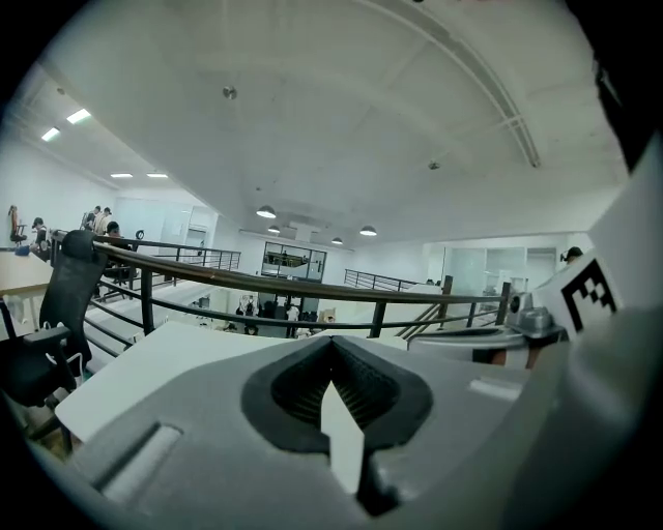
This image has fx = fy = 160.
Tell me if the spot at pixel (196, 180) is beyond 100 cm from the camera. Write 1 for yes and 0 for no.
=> 1
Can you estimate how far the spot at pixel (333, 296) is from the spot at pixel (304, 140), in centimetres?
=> about 326.6 cm
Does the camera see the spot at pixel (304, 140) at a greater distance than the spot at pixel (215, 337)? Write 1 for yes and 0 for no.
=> 1
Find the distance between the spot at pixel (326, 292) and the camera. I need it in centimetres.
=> about 86.5 cm
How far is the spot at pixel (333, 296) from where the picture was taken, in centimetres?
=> about 88.0 cm
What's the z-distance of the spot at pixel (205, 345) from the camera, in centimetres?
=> about 45.1 cm
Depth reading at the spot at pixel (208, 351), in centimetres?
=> about 42.8 cm
